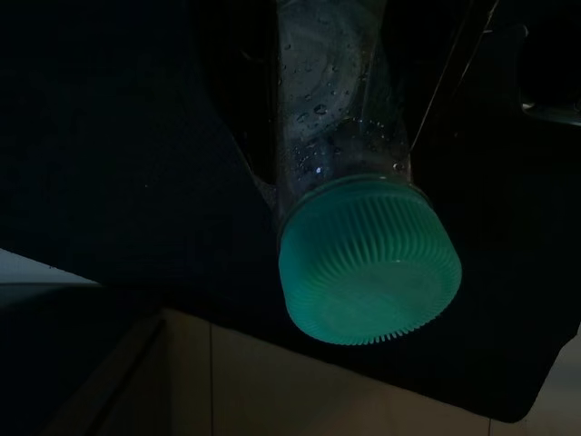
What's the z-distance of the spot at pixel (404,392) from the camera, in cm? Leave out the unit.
81.4

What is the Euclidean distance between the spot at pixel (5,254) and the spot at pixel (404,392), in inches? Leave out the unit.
33.6

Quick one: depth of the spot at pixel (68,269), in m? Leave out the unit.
0.671

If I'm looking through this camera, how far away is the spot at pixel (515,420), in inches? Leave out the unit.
33.9

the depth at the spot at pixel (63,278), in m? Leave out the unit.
0.674

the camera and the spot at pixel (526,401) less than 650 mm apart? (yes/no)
no

